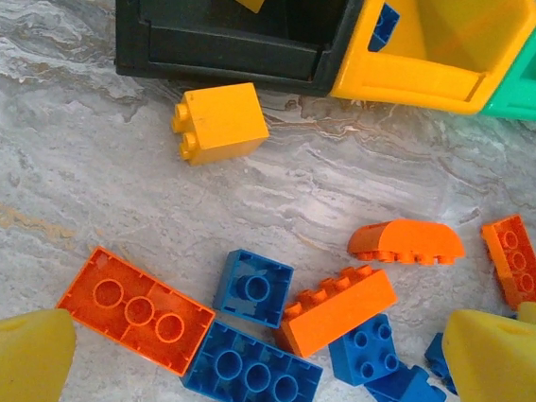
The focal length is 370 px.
**Question:** Turn the image upside down: which of the long blue brick at <252, 375> or the yellow brick at <220, 122> would now appear higher?
**Answer:** The long blue brick

**Question:** Someone facing the camera is told to glance toward the orange plate at <135, 309>. With 12 o'clock straight ahead, should they glance nearer 3 o'clock or 9 o'clock?
**Answer:** 3 o'clock

**Question:** To move the orange plate at <135, 309> away from the middle of the image, do I slide it right or left?
**Answer:** Left

